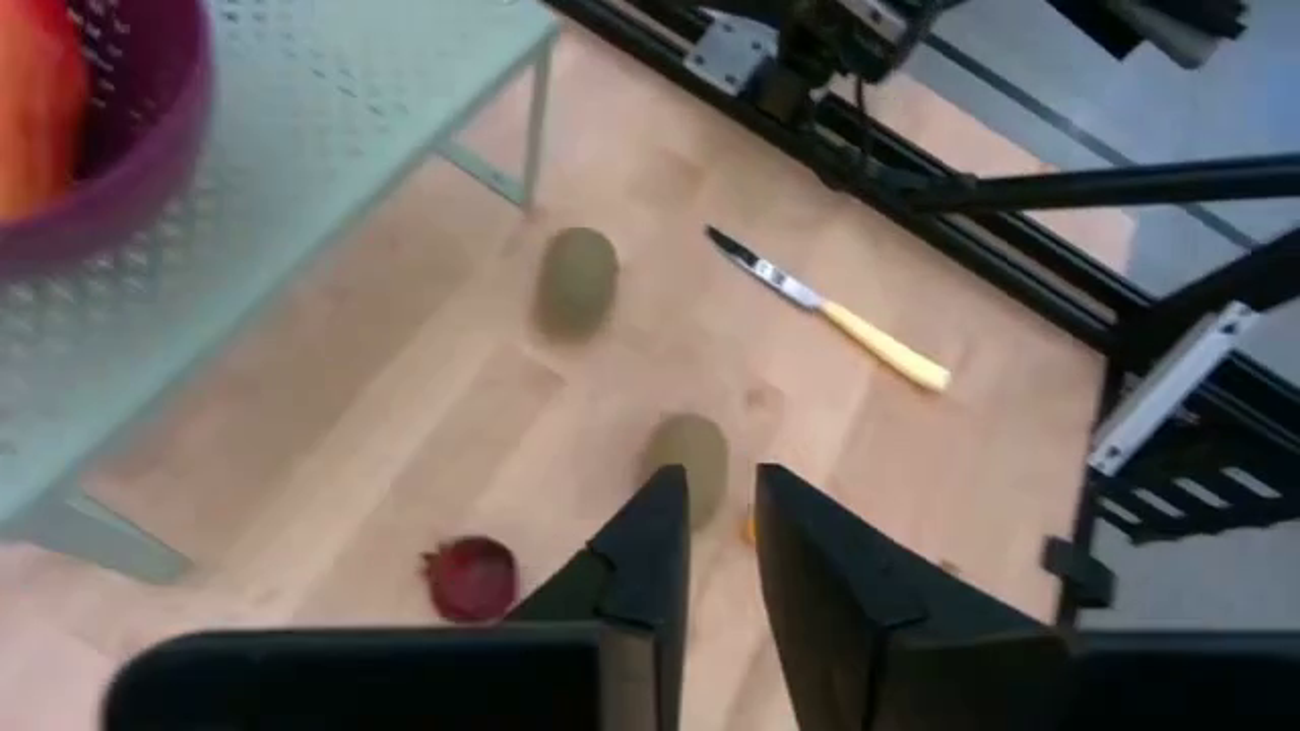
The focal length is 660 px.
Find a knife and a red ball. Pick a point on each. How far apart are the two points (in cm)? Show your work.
Knife: pixel (833, 307), depth: about 49.7 cm
Red ball: pixel (474, 579), depth: about 33.0 cm
Gap in the image plane: about 27.3 cm
Depth gap = 49.7 - 33.0 = 16.7 cm
Distance = sqrt(gap in the image plane^2 + depth gap^2) = sqrt(27.3^2 + 16.7^2) = 32.0 cm
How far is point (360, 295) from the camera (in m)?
0.416
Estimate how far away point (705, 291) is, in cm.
48.3
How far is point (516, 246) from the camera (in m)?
0.458
